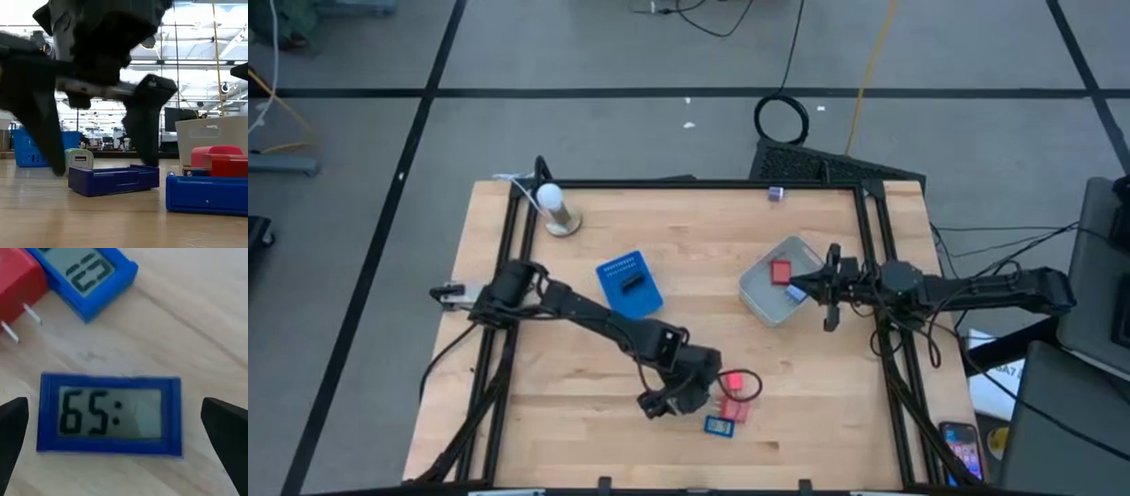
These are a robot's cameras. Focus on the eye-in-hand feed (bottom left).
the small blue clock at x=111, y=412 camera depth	10 cm
